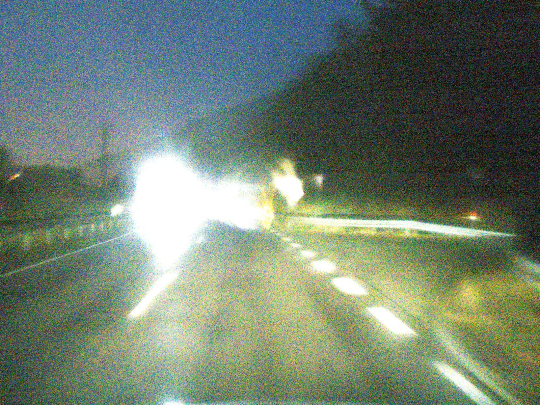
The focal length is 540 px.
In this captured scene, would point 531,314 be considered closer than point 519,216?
Yes

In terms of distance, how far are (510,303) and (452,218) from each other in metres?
21.7

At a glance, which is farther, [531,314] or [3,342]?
[531,314]

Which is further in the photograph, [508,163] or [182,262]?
[508,163]

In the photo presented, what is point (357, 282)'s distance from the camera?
1015 cm

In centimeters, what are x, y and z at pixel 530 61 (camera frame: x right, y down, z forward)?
(405, -209, 848)

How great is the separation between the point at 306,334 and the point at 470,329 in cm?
182

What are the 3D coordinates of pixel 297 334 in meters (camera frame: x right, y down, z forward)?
(0.32, 1.48, 6.41)

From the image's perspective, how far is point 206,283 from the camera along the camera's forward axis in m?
10.2

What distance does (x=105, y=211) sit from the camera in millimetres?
29608

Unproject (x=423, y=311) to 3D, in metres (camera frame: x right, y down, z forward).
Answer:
(2.16, 1.46, 7.69)

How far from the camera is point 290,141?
36630mm

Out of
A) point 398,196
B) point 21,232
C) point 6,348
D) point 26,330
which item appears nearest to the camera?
point 6,348

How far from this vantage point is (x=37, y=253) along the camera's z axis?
15.2 metres

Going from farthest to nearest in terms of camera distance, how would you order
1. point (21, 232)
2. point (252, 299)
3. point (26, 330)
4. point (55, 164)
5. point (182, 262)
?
point (55, 164)
point (21, 232)
point (182, 262)
point (252, 299)
point (26, 330)

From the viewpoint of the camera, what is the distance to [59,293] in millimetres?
8934

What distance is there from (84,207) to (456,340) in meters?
22.4

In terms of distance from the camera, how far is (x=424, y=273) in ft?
38.0

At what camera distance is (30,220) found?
18.4 metres

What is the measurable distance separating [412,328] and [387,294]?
2.46m

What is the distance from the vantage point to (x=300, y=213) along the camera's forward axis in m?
36.8

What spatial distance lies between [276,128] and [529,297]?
2911cm

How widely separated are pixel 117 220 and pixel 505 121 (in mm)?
22693
